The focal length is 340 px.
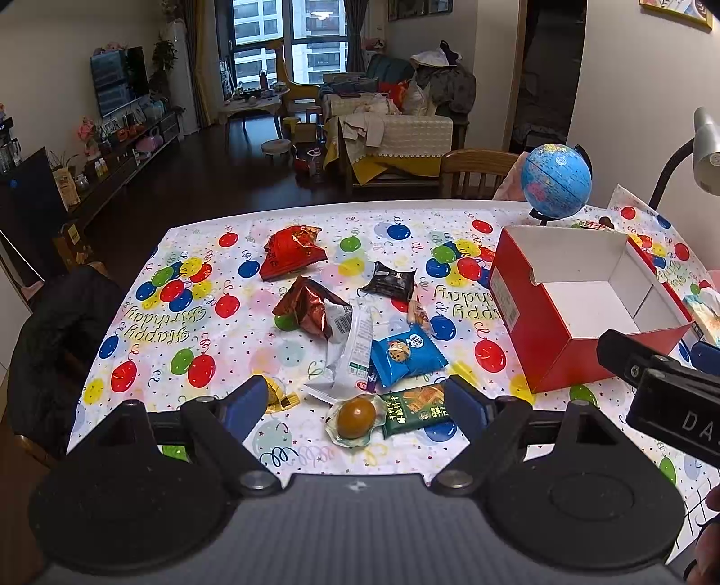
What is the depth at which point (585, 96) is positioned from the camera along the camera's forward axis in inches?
34.12

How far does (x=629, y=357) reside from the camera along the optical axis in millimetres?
113

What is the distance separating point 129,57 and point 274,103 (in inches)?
78.29

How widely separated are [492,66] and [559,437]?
232.4 centimetres

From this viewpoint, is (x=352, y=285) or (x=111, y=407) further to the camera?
(x=352, y=285)

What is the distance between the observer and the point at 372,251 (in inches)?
22.33

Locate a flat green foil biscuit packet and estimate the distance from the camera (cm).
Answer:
(416,407), 34.7 cm

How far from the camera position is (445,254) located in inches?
21.94

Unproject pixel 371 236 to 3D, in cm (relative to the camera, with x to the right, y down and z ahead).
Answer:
(2.7, -11.5, 60.1)

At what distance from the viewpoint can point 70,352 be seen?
47.7cm

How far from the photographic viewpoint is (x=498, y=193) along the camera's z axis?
3.183 feet

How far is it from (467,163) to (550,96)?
12.509 feet

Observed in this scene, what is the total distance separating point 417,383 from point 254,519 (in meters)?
0.353

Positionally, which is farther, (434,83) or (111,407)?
(434,83)

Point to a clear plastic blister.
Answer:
(353, 419)

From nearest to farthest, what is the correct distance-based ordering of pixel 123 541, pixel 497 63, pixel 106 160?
pixel 123 541
pixel 497 63
pixel 106 160

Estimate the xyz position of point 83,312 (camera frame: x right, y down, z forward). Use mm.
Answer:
(-528, 23, 491)

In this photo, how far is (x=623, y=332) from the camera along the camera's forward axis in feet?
1.383

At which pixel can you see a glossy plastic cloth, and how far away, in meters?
(149, 315), 0.457 meters

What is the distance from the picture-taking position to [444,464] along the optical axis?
12.17 inches
